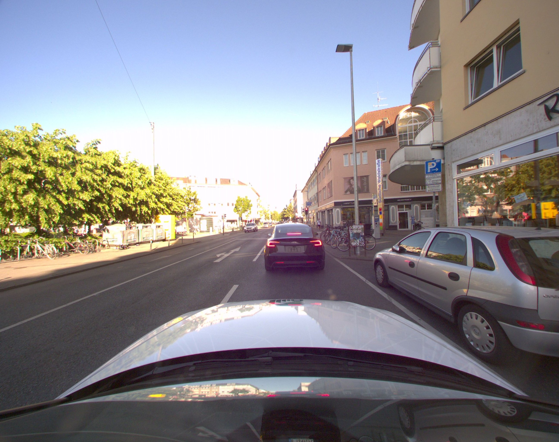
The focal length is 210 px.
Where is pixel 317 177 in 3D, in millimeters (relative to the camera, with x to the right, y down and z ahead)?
(6512, -7932, 40037)

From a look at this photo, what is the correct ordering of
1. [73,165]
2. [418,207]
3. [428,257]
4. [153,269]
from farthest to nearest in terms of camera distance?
[418,207] → [73,165] → [153,269] → [428,257]

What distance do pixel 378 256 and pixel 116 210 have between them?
60.8ft

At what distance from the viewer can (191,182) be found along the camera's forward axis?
78.2 meters

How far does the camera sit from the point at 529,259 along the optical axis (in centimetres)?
234

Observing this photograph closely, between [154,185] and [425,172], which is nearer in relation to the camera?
[425,172]

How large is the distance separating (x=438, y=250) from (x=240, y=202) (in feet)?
140

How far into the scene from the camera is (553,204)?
5362 mm

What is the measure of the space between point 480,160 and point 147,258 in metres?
15.3

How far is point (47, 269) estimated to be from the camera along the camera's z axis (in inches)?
310

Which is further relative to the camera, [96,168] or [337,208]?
[337,208]

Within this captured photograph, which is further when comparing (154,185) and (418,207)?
(418,207)

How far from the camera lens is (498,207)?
6654mm

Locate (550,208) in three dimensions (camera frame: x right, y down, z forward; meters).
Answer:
(6.86, -0.28, 5.38)

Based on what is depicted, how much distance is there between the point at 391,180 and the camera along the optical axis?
41.0 ft

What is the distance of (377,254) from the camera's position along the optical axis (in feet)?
16.2

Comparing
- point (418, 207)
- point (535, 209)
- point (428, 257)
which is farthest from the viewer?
point (418, 207)

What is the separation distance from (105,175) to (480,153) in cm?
1967

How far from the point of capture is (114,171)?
14727 millimetres

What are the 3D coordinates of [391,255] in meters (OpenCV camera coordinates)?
(2.20, 0.71, 4.24)

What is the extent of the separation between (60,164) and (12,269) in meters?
6.06

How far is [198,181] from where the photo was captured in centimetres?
7942

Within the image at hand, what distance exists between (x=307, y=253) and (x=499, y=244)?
155 inches
